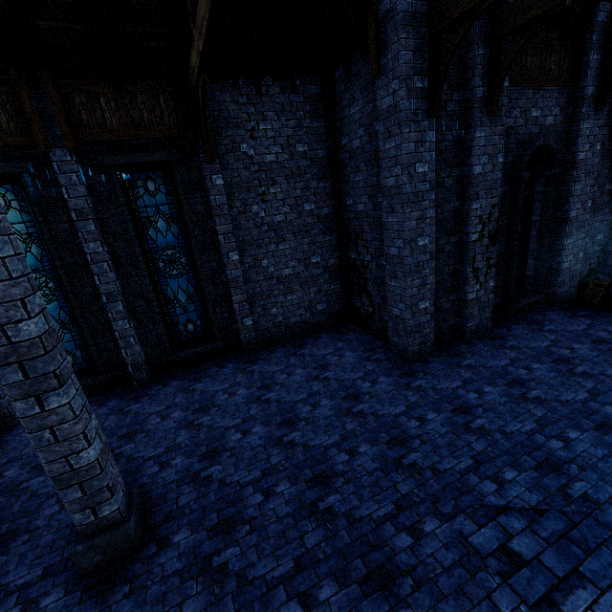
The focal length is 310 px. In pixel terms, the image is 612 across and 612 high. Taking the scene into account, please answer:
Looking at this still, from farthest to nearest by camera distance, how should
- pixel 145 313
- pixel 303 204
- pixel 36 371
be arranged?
pixel 303 204, pixel 145 313, pixel 36 371

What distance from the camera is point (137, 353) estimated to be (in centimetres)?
798

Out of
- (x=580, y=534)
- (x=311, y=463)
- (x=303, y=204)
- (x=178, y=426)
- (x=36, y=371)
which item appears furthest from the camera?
(x=303, y=204)

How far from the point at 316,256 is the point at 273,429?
17.5 feet

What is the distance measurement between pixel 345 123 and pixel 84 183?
638cm

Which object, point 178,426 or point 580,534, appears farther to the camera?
point 178,426

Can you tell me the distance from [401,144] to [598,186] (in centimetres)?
772

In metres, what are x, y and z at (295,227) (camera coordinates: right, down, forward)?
(-0.29, -2.30, 8.91)

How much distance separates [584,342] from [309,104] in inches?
361

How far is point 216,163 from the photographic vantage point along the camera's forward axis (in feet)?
25.0

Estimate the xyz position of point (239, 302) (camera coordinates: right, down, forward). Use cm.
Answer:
(-190, -10, 874)

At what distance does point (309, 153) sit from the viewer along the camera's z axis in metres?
8.54

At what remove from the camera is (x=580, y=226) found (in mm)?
8930

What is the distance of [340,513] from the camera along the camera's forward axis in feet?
13.8

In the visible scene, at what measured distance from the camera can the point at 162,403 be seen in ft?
24.2

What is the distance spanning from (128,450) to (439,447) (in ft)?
18.9

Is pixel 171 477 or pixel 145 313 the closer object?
pixel 171 477

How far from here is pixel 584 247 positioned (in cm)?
979

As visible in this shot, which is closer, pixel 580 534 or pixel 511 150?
pixel 580 534

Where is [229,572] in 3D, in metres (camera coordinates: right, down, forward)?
(-0.93, 3.24, 3.72)

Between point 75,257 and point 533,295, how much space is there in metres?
12.3

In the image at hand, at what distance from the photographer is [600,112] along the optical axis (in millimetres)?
8008

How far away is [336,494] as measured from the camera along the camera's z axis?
4500mm
